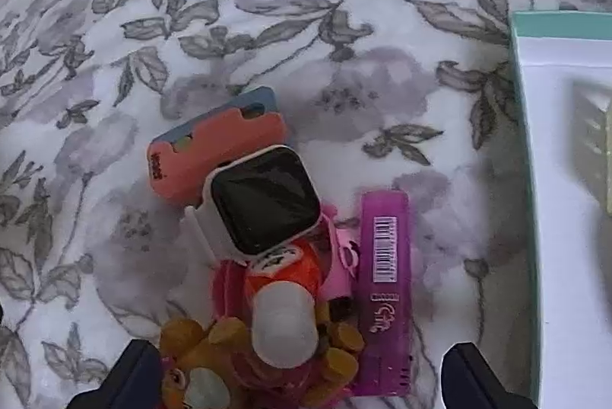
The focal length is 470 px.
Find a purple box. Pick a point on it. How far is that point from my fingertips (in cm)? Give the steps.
Where the fingertips would meet: pixel (301, 349), depth ≈ 12.9 cm
Purple box: pixel (384, 293), depth ≈ 16.9 cm
Ahead = object depth - fingertip depth = 16.9 - 12.9 = 4.0 cm
Right of the fingertips ≈ 3.1 cm
Down from the fingertips ≈ -1.0 cm
Straight-line distance = sqrt(ahead^2 + right^2 + down^2) = sqrt(4.0^2 + 3.1^2 + (-1.0)^2) = 5.2 cm
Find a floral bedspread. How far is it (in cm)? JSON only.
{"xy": [289, 4], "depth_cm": 26.5}
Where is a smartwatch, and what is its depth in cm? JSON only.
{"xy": [262, 209], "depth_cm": 15.7}
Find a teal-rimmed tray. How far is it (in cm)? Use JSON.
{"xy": [575, 293], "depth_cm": 15.2}
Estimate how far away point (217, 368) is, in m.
0.153
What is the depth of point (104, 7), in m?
0.343
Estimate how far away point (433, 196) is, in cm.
18.9
